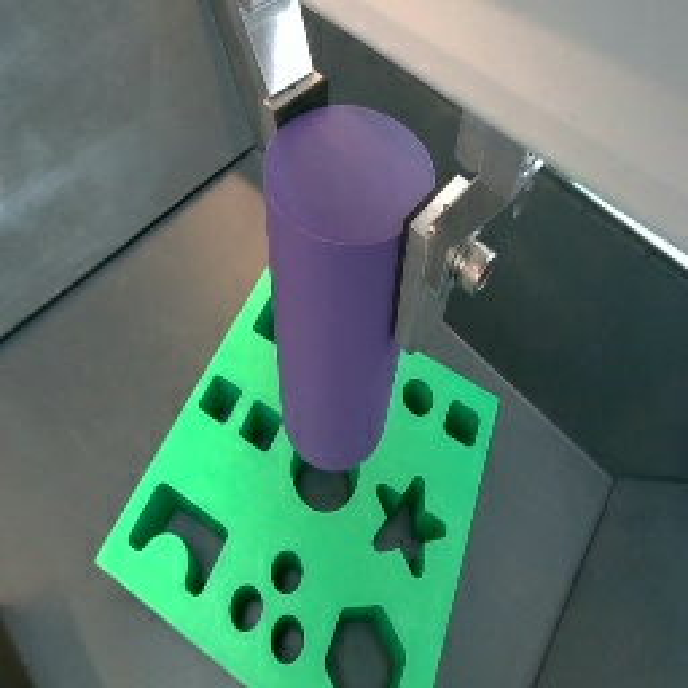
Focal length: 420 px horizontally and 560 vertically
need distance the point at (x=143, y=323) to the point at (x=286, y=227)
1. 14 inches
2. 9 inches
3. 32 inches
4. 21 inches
1
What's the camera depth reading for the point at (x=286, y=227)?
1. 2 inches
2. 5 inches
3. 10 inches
2
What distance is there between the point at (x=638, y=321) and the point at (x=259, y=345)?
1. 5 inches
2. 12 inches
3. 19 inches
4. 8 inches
2
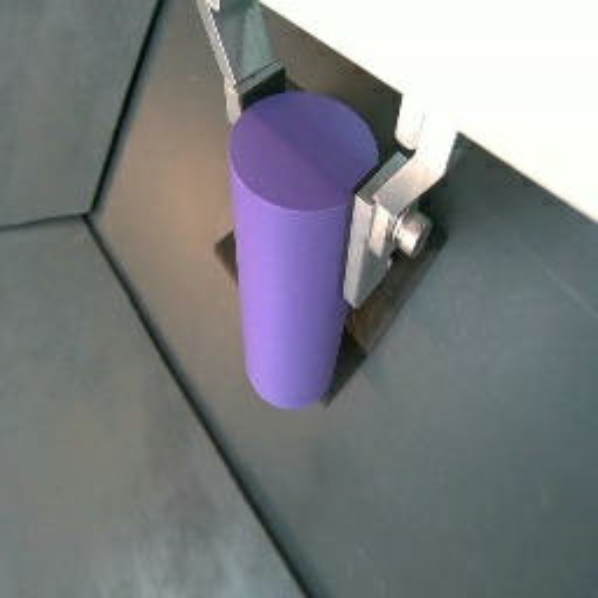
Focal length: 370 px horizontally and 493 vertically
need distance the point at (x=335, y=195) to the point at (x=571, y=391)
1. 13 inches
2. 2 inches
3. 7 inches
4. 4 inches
3
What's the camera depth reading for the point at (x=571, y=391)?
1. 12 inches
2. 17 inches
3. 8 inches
3
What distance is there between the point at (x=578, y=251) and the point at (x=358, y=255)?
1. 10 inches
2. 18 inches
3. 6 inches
3
